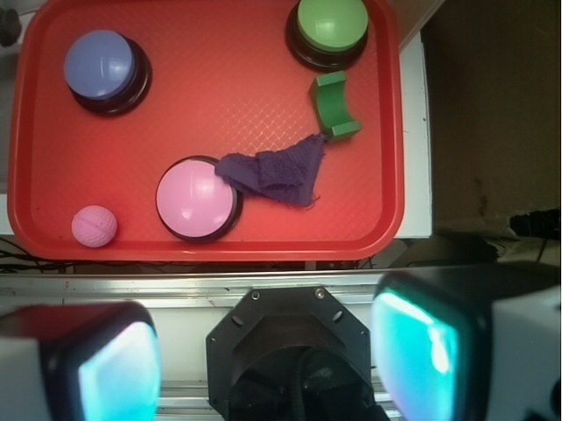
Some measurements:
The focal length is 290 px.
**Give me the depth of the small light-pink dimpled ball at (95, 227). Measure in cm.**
26 centimetres

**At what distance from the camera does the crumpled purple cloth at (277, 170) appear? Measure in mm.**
267 millimetres

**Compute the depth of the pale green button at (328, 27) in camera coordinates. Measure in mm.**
266 millimetres

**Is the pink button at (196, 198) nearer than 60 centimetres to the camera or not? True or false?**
true

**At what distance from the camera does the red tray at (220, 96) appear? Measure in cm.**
29 centimetres

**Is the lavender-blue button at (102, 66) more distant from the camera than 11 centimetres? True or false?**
true

